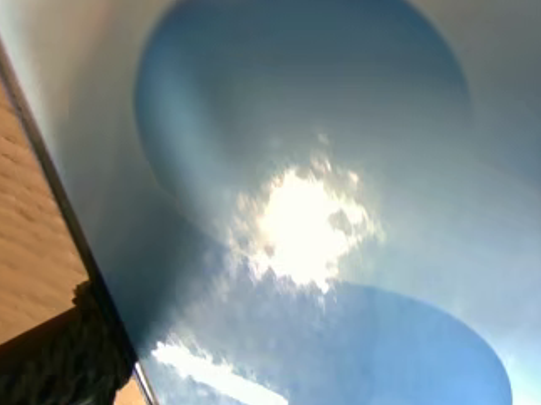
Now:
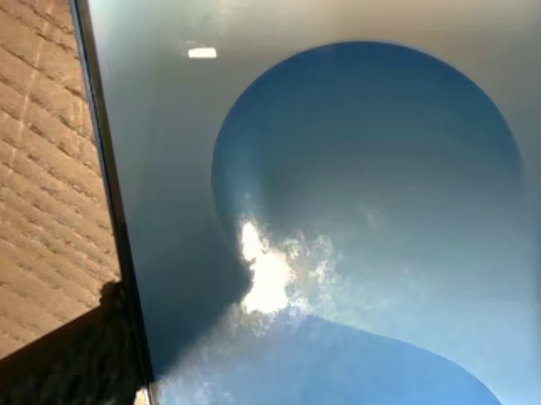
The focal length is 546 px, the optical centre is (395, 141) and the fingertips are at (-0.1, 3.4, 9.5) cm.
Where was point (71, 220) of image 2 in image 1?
[39, 186]
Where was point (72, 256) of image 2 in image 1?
[49, 223]
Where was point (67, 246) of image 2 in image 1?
[42, 214]
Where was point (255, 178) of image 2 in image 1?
[192, 117]
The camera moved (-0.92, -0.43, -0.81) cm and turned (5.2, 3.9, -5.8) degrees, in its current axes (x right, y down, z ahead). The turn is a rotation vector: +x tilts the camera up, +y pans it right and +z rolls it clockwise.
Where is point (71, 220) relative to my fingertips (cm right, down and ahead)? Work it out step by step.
In image 1: (39, 186)
Lens distortion: small
With the camera's turn undone = (39, 186) rotated by (-5.2, -3.9, 5.8) degrees = (-26, 199)
Parallax in x = -26 - 71 = -97 px
Pixels from centre = -26 - 395 = -421 px
Depth = (focal length * move right - pixels from centre * move ahead) / parallax = (546 * (-0.92) - (-421) * (-0.81)) / (-97) = (-502.32 - 341.01) / (-97) = -843.33 / (-97) = 8.7 cm
Right of the camera = (x - centre x) * depth / focal length = (71 - 395) * 8.7 / 546 = -5.2 cm
Down from the camera = (y - centre y) * depth / focal length = (220 - 141) * 8.7 / 546 = 1.3 cm
From the fingertips = (right, down, depth) - fingertips = (-5.2, 1.3, 8.7) - (-0.1, 3.4, 9.5) = (-5.1, -2.1, -0.8) cm
Between the fingers? no
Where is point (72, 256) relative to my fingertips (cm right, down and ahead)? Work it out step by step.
In image 1: (49, 223)
Lens distortion: small
With the camera's turn undone = (49, 223) rotated by (-5.2, -3.9, 5.8) degrees = (-21, 240)
Parallax in x = -21 - 72 = -93 px
Pixels from centre = -21 - 395 = -416 px
Depth = (focal length * move right - pixels from centre * move ahead) / parallax = (546 * (-0.92) - (-416) * (-0.81)) / (-93) = (-502.32 - 336.96) / (-93) = -839.28 / (-93) = 9.0 cm
Right of the camera = (x - centre x) * depth / focal length = (72 - 395) * 9.0 / 546 = -5.3 cm
Down from the camera = (y - centre y) * depth / focal length = (256 - 141) * 9.0 / 546 = 1.9 cm
From the fingertips = (right, down, depth) - fingertips = (-5.3, 1.9, 9.0) - (-0.1, 3.4, 9.5) = (-5.2, -1.5, -0.5) cm
Between the fingers? no
